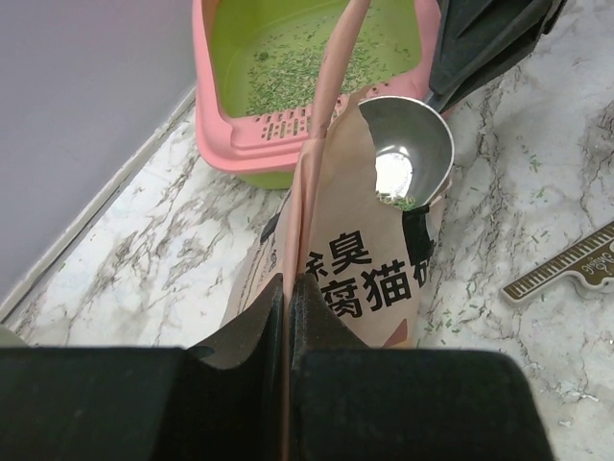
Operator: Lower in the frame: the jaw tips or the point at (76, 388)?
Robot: The point at (76, 388).
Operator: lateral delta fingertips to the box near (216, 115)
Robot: Left 8.5 cm.
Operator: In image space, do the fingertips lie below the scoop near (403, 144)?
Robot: Yes.
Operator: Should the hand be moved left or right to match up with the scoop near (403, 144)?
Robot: Right.
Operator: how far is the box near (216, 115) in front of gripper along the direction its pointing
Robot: ~25.3 cm.
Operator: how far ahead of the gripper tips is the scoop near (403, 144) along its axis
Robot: ~13.2 cm.
